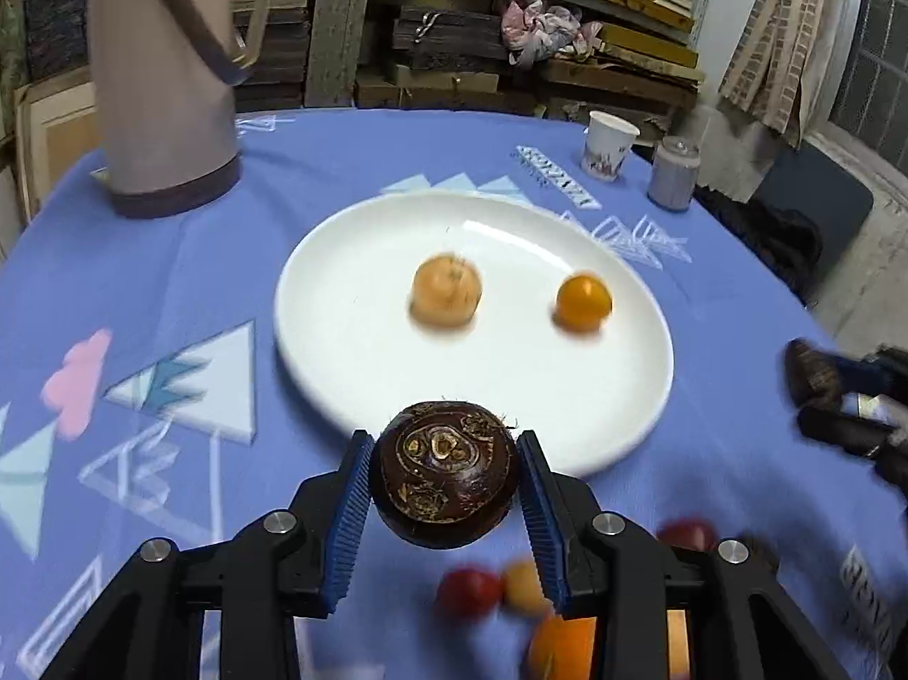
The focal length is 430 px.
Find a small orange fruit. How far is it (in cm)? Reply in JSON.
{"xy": [585, 303], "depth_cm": 27.7}
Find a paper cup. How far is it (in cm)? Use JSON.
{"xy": [612, 137], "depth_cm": 49.3}
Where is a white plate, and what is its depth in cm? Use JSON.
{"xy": [592, 395], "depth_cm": 25.8}
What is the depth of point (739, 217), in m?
1.064
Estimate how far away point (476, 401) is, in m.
0.244
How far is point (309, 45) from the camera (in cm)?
106.9
